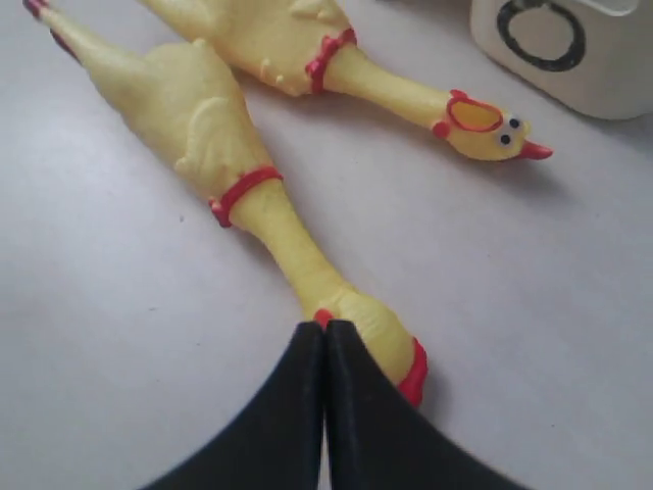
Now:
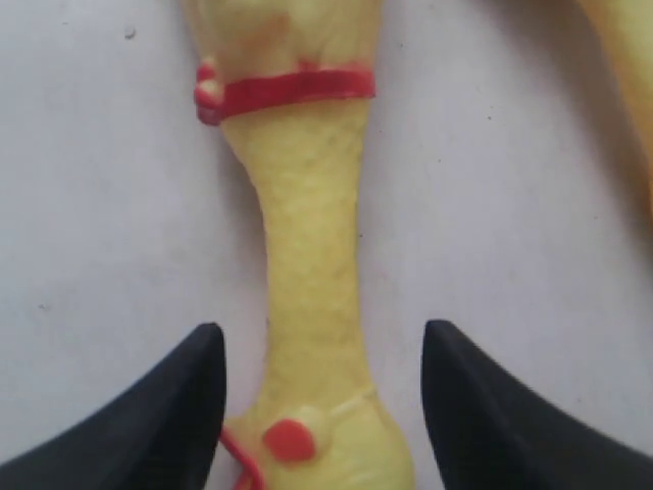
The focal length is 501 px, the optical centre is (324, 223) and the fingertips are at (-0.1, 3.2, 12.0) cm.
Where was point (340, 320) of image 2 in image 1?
[315, 262]
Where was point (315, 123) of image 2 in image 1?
[257, 194]
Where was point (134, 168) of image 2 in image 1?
[209, 268]
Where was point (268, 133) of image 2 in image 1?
[243, 208]
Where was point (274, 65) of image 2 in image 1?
[230, 183]
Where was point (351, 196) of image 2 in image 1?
[291, 214]
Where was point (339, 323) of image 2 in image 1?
[315, 263]
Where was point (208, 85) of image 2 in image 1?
[214, 205]
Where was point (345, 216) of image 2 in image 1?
[292, 222]
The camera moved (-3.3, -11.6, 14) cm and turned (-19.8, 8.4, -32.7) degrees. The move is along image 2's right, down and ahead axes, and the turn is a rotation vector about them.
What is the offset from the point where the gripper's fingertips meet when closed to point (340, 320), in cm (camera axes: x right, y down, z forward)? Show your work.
Same point in image 1: (315, 262)
Lens distortion: small
Corrected for the turn = (315, 262) rotated by (19.8, -8.4, 32.7) degrees = (272, 61)
Shift in y = 61 - 320 = -259 px
Pixels from centre = 61 - 223 = -162 px
Depth = (focal length · move down - pixels from centre · move ahead) / shift = (501 · (-11.6) - (-162) · 14) / (-259) = (-5811.6 - (-2268)) / (-259) = -3543.6 / (-259) = 13.7 cm
Right of the camera = (x - centre x) · depth / focal length = (340 - 324) · 13.7 / 501 = 0.4 cm
Down from the camera = (y - centre y) · depth / focal length = (320 - 223) · 13.7 / 501 = 2.7 cm
Offset = (right, down, depth) - fingertips = (0.4, 2.7, 13.7) - (-0.1, 3.2, 12.0) = (0.5, -0.5, 1.7) cm
Would closing now pinch that exact spot? no
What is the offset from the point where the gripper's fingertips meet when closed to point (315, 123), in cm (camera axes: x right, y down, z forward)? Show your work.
Same point in image 1: (257, 194)
Lens distortion: small
Corrected for the turn = (257, 194) rotated by (19.8, -8.4, 32.7) degrees = (256, -44)
Shift in y = -44 - 123 = -167 px
Pixels from centre = -44 - 223 = -267 px
Depth = (focal length · move down - pixels from centre · move ahead) / shift = (501 · (-11.6) - (-267) · 14) / (-167) = (-5811.6 - (-3738)) / (-167) = -2073.6 / (-167) = 12.4 cm
Right of the camera = (x - centre x) · depth / focal length = (315 - 324) · 12.4 / 501 = -0.2 cm
Down from the camera = (y - centre y) · depth / focal length = (123 - 223) · 12.4 / 501 = -2.5 cm
Offset = (right, down, depth) - fingertips = (-0.2, -2.5, 12.4) - (-0.1, 3.2, 12.0) = (-0.1, -5.7, 0.4) cm
Would closing now pinch that exact spot? no
